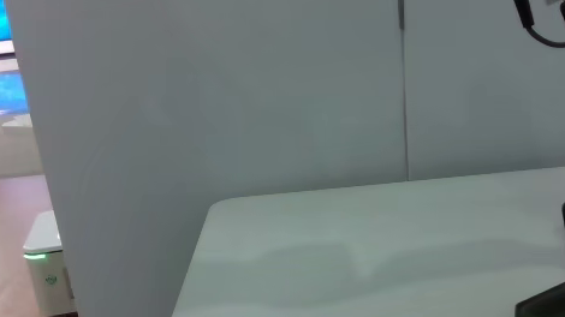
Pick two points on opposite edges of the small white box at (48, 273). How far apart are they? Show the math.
Real size ≈ 31.6 cm
Edge pixels: (36, 220), (58, 315)
Size in pixels = √((58 - 36)² + (315 - 220)²) = 98 px
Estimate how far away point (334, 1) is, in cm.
68.8
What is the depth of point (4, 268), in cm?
256.2
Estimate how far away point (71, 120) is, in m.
0.727
